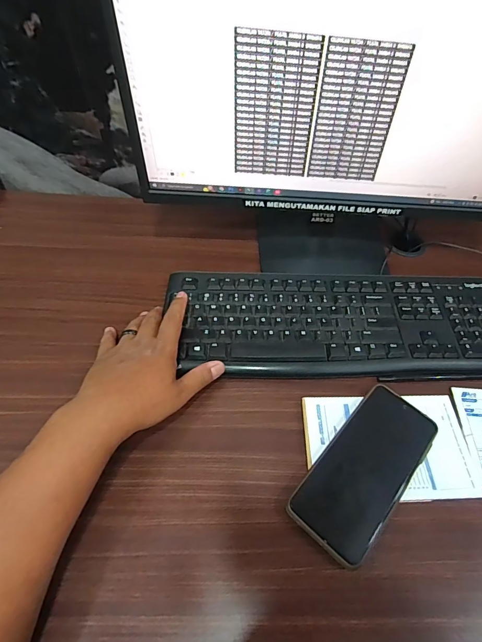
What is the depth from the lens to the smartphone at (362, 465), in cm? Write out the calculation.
Edge pixels: (410, 403), (317, 542)
Physical size across the line of sight ≈ 16.1 cm
Apparent size = √((410 − 317)² + (542 − 403)²) = 167 px
Focal length ≈ 360 px
Depth = focal length × physical size ÷ apparent size = 360 × 16.1 ÷ 167 = 34.7 cm
